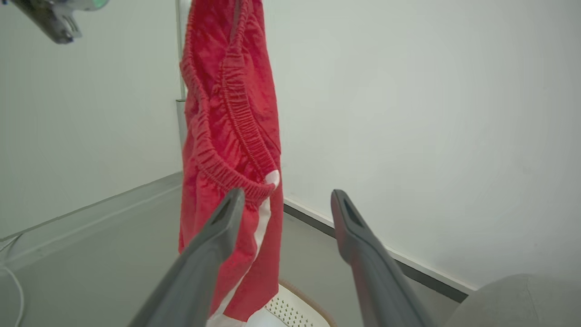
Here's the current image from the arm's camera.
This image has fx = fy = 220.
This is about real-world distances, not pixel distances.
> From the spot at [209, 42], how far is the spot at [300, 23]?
60.2 centimeters
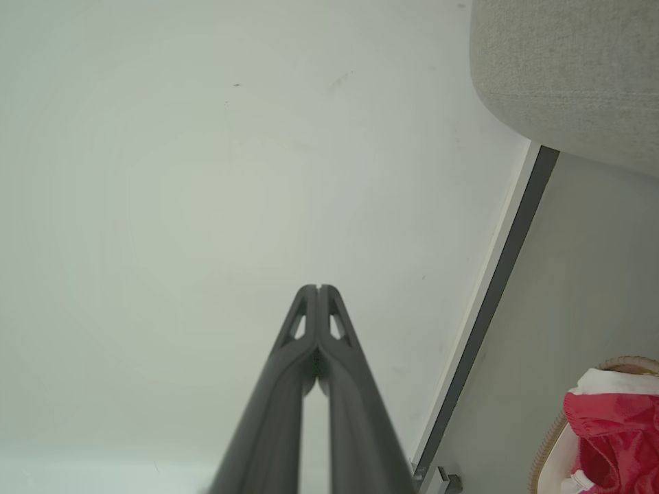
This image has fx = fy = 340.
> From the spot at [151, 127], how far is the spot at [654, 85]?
62.3 centimeters
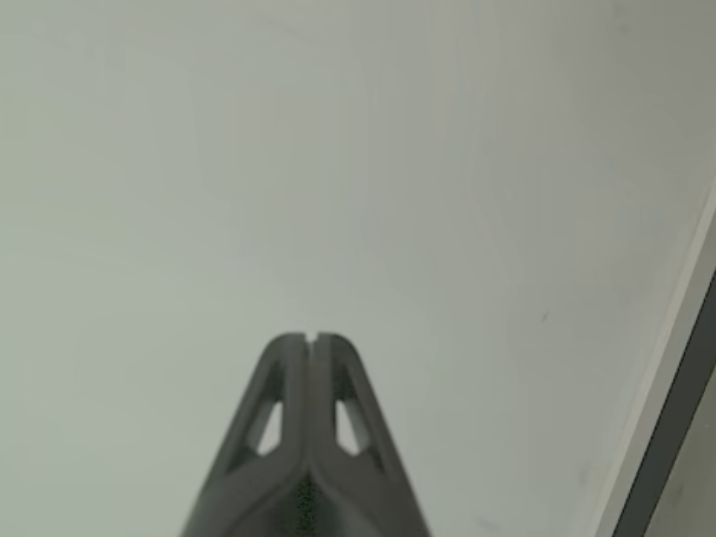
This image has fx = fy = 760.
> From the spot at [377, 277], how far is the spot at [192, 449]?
27.2 centimeters
